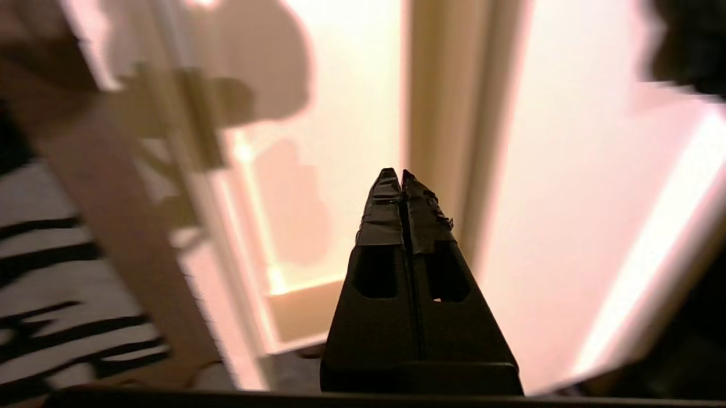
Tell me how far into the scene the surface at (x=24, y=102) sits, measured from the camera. It's roughly 488 mm from the lens.
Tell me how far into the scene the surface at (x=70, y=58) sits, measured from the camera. It's roughly 478 mm from the lens.
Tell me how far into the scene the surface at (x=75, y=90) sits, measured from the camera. It's roughly 499 mm from the lens.
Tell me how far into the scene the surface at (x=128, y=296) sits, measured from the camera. It's roughly 697 mm from the lens.
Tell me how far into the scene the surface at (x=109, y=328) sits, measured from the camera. It's roughly 721 mm from the lens.
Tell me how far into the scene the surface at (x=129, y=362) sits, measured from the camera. It's roughly 778 mm from the lens.
